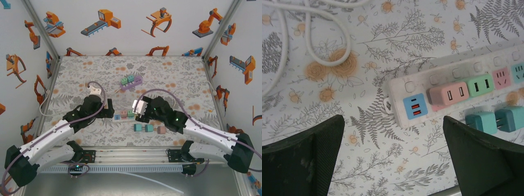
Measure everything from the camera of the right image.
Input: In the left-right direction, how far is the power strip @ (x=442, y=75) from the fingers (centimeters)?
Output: That's 7.8 centimeters right.
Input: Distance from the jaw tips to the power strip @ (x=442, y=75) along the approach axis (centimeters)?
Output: I'd say 11.1 centimeters.
